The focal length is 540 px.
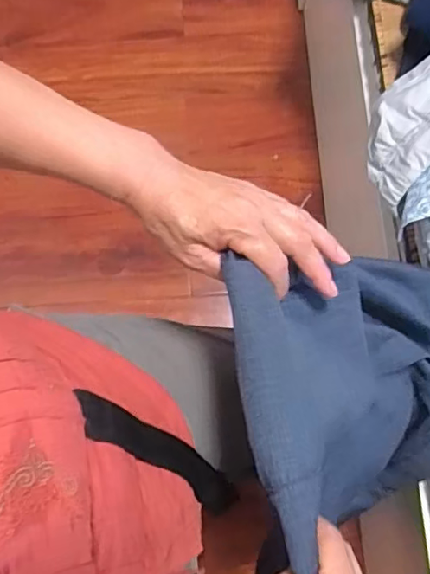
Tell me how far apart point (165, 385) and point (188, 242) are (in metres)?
0.152

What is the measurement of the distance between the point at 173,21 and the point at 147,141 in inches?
36.15

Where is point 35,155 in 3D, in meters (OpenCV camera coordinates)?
(-0.121, -0.089, 0.369)

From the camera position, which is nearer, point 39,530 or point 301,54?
point 39,530

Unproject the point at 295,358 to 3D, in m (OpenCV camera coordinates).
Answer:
(0.053, 0.047, 0.358)

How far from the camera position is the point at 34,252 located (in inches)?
43.36

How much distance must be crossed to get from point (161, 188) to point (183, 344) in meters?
0.173

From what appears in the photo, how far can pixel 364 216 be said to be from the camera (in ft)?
3.545

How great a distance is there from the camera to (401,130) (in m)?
0.551

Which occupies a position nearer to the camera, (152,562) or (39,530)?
(39,530)

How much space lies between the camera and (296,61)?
3.758 feet

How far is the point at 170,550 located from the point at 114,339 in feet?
0.586

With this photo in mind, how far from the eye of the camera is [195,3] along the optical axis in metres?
1.162

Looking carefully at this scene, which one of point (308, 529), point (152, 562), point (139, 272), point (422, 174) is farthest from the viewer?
point (139, 272)

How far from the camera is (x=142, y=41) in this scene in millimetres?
1170

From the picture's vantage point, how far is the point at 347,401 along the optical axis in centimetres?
40.6

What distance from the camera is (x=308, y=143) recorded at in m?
1.115

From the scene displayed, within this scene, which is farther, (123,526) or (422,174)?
(422,174)

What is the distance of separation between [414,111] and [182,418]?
0.378m

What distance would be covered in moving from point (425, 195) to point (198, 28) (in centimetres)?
83.4

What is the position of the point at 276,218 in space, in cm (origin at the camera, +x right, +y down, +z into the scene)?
(4.3, -4.8, 37.2)

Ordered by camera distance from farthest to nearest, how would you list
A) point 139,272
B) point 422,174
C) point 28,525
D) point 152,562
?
1. point 139,272
2. point 422,174
3. point 152,562
4. point 28,525

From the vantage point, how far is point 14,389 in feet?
0.869
